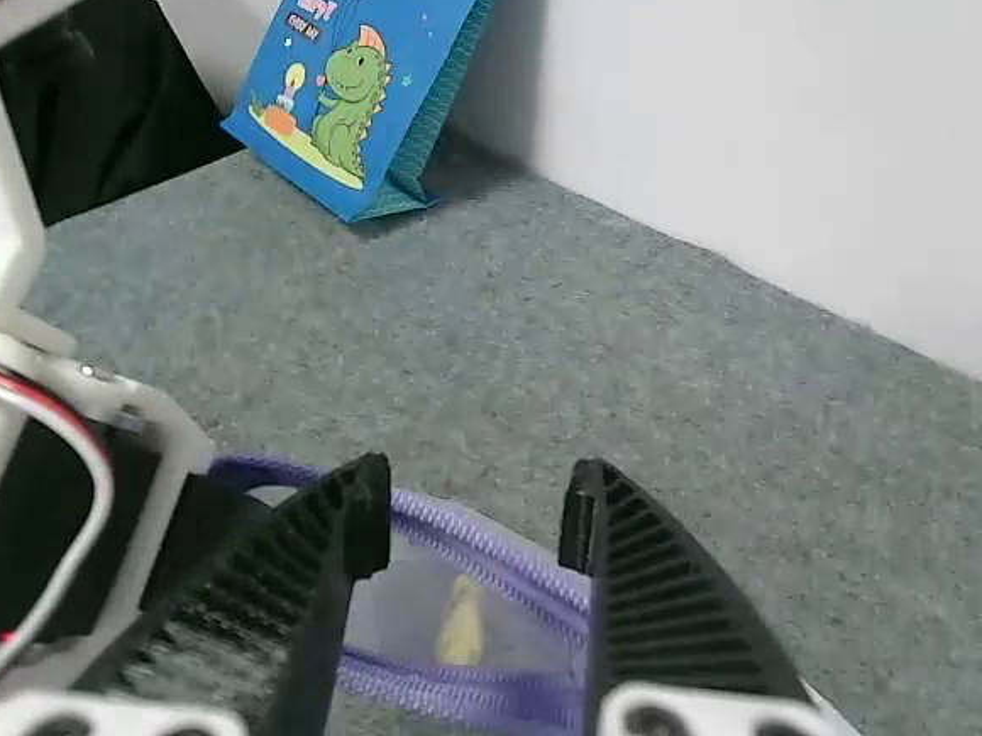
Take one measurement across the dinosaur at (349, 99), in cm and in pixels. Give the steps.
Actual size ≈ 10.5 cm
Edges: (332, 162), (370, 27)
Apparent size = √((370 − 332)² + (162 − 27)²) = 140 px
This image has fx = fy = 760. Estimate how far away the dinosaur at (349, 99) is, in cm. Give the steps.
Distance from the camera = focal length × actual size / apparent size = 760 × 10.5 / 140 = 57.0 cm
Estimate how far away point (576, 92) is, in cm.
56.0
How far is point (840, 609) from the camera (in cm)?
33.4
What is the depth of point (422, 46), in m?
0.536
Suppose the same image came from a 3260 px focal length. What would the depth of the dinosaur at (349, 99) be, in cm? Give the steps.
Distance from the camera = focal length × actual size / apparent size = 3260 × 10.5 / 140 = 244.5 cm
